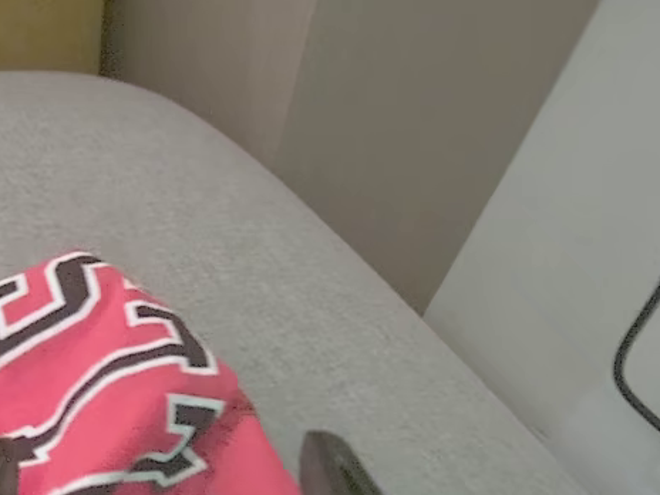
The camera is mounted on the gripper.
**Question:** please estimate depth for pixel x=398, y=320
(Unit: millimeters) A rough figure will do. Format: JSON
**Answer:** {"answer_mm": 265}

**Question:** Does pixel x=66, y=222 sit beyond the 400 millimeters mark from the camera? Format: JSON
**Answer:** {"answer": false}

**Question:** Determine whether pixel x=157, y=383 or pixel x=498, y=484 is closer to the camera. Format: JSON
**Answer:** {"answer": "pixel x=157, y=383"}

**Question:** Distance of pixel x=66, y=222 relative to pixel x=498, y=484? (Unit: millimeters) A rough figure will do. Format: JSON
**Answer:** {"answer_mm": 166}

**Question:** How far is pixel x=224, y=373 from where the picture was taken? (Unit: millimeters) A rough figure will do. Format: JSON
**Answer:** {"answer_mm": 155}

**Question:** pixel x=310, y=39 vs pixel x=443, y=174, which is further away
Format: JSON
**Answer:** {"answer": "pixel x=443, y=174"}

